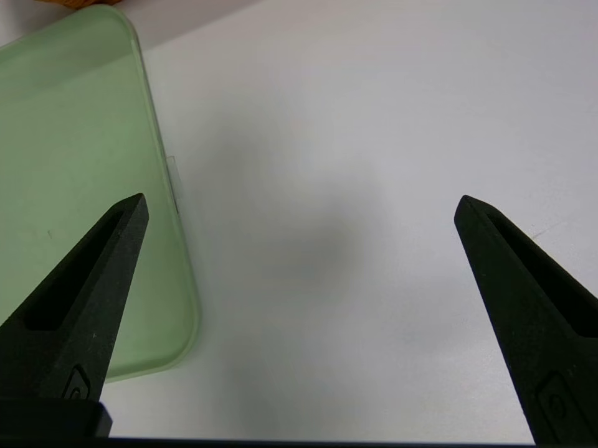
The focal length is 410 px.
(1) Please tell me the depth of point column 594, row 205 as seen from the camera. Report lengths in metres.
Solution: 0.236 metres
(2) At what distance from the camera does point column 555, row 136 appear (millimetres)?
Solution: 242 millimetres
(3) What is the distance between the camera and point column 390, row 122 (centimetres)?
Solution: 25.8 centimetres
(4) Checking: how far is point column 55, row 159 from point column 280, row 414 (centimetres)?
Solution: 24.7 centimetres
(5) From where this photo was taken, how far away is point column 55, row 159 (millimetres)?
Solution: 294 millimetres
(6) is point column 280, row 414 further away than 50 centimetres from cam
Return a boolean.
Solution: false
